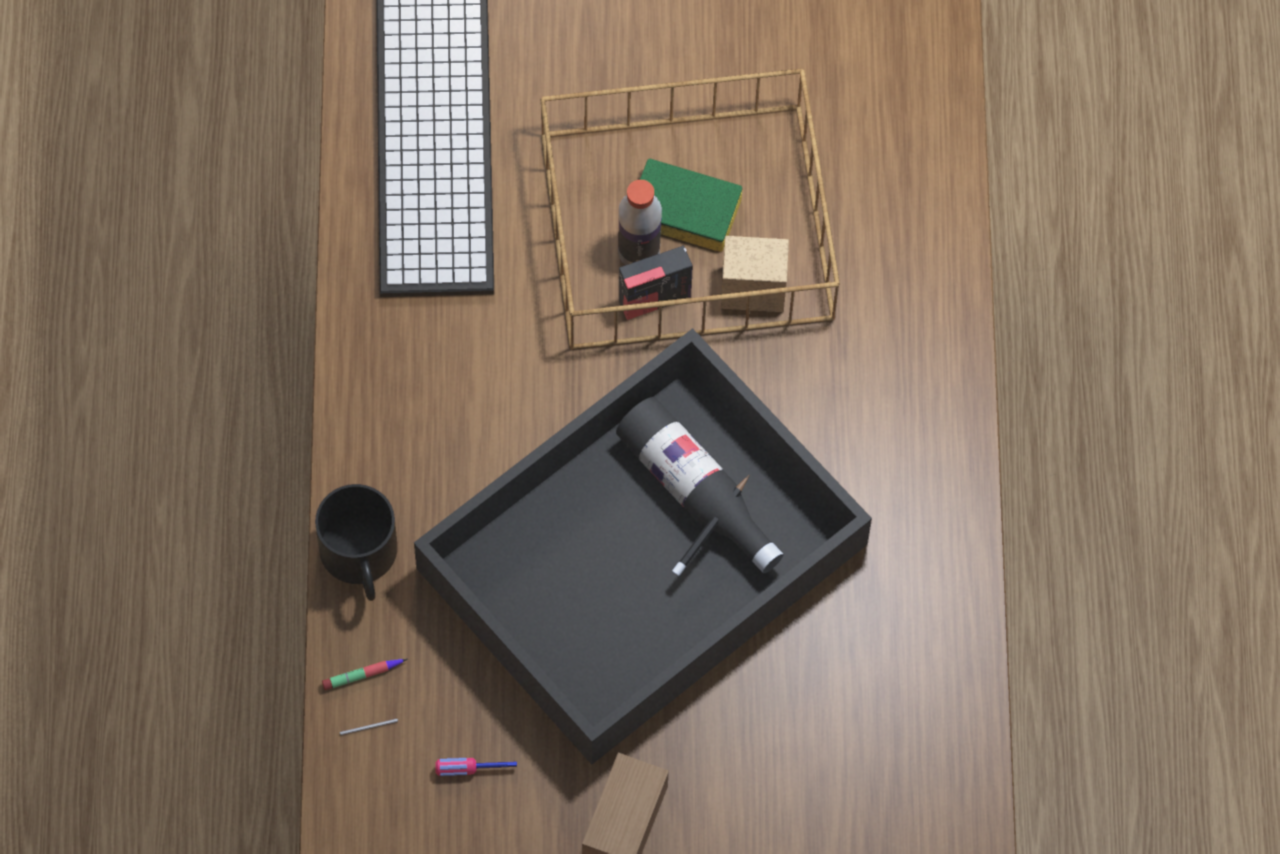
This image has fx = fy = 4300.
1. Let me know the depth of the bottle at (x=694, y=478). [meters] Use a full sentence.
The z-distance from the camera to the bottle at (x=694, y=478) is 4.72 meters.
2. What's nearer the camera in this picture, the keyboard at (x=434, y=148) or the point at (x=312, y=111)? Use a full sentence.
Out of the keyboard at (x=434, y=148) and the point at (x=312, y=111), closest to the camera is the keyboard at (x=434, y=148).
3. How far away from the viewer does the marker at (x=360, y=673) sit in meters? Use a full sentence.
The camera sees the marker at (x=360, y=673) at a depth of 4.68 meters.
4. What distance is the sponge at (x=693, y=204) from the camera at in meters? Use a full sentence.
In this image, the depth of the sponge at (x=693, y=204) is roughly 4.89 meters.
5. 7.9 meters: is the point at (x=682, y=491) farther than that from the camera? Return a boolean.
false
